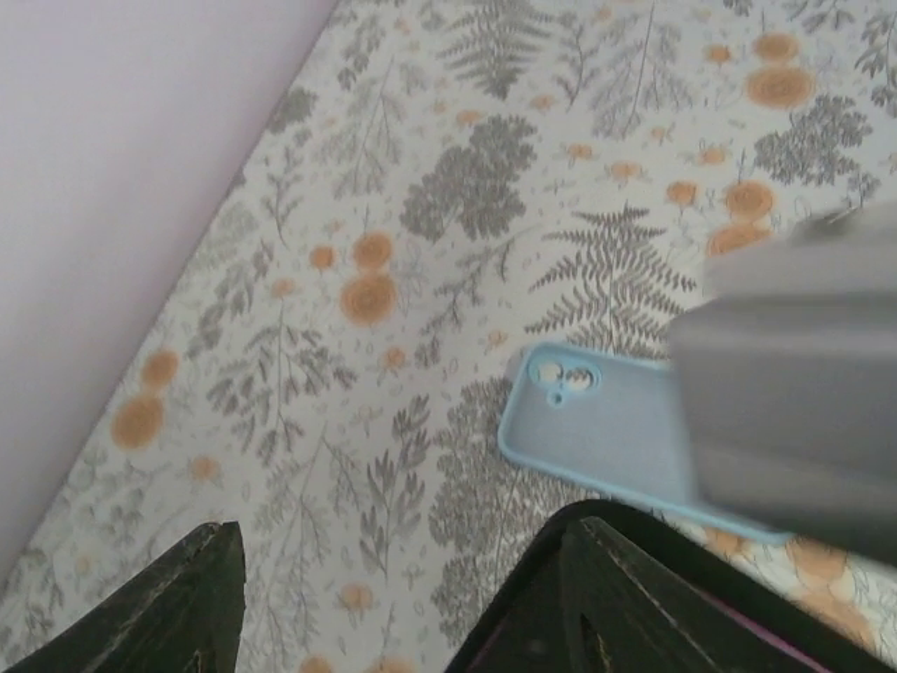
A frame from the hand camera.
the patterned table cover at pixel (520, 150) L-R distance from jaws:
0.091 m to the right
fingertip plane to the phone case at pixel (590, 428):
0.216 m
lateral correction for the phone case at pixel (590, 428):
right
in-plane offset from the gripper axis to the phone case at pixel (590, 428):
0.108 m to the right and 0.119 m down
